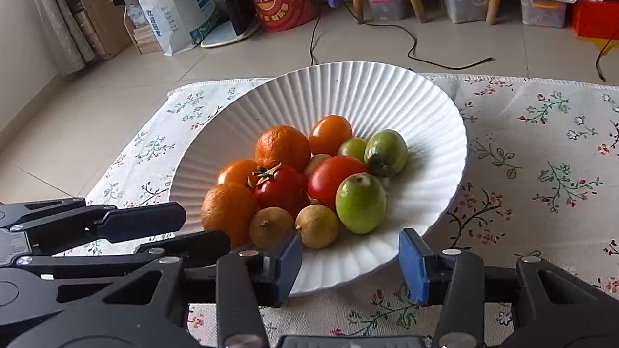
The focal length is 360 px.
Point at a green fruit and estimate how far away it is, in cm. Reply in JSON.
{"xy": [359, 194], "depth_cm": 18.6}
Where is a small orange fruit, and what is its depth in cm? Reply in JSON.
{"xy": [229, 207], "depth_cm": 19.4}
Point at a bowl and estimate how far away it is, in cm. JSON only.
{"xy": [378, 97], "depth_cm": 28.1}
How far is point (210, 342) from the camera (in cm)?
19.4
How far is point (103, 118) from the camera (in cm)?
121.4
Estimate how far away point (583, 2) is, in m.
0.82
